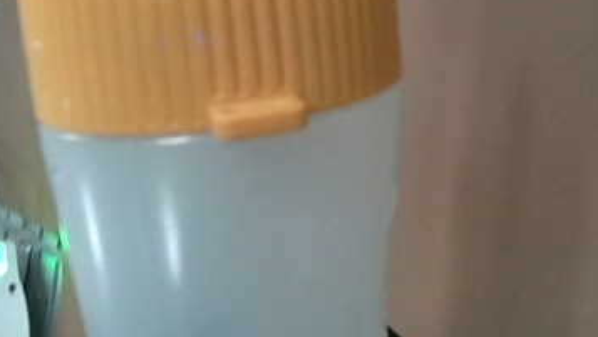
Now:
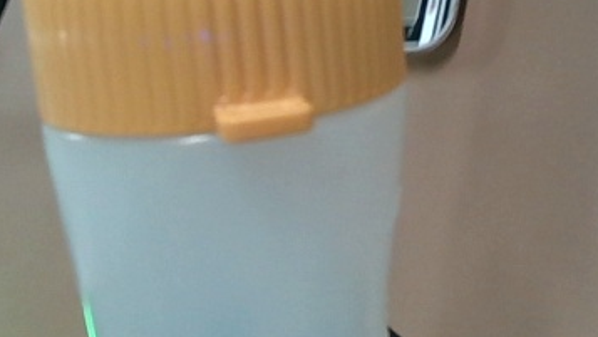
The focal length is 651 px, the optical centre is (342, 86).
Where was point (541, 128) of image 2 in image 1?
out of view
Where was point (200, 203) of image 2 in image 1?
moved
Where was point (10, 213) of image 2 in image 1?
hidden
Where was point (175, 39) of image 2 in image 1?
moved
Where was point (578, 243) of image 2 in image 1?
out of view
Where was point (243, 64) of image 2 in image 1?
moved
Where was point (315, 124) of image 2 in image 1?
moved
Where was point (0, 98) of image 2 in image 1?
out of view
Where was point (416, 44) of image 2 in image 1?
out of view
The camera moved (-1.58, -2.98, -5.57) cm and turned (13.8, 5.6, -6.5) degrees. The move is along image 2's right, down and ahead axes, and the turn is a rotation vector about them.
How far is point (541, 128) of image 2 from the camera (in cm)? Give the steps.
Same point in image 1: out of view, so can't triangulate
Depth by eye: about 33.8 cm
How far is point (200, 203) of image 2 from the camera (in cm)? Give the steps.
Same point in image 1: it moved, so can't triangulate
Depth by eye: about 7.8 cm
